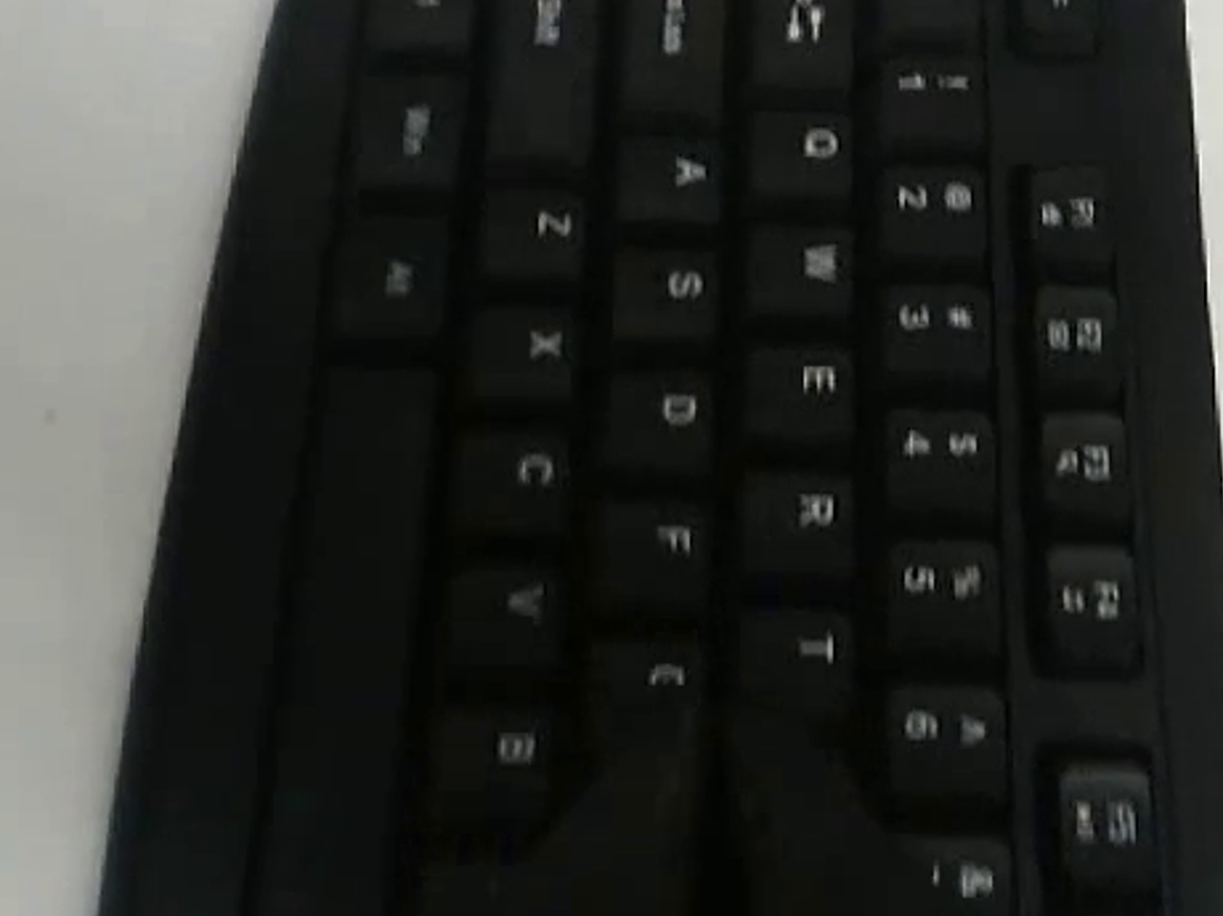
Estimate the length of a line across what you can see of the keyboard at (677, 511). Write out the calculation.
Physical span ≈ 14.3 cm
Edges: (161, 551), (1219, 470)
Span in the image = √((1219 - 161)² + (551 - 470)²) = 1061 px
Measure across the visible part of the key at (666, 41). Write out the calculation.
Physical span ≈ 1.5 cm
Edges: (625, 40), (723, 43)
Span in the image = √((723 - 625)² + (43 - 40)²) = 98 px
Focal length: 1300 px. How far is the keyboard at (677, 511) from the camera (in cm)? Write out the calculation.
Distance = focal length × physical span / span in the image = 1300 × 14.3 / 1061 = 17.5 cm
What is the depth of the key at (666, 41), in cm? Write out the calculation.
Distance = focal length × physical span / span in the image = 1300 × 1.5 / 98 = 19.9 cm
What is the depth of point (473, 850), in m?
0.162
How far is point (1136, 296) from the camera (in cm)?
18.2
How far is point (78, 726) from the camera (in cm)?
18.4
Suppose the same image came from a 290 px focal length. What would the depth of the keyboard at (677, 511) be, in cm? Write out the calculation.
Distance = focal length × physical span / span in the image = 290 × 14.3 / 1061 = 3.9 cm
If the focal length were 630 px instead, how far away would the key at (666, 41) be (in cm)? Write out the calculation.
Distance = focal length × physical span / span in the image = 630 × 1.5 / 98 = 9.6 cm
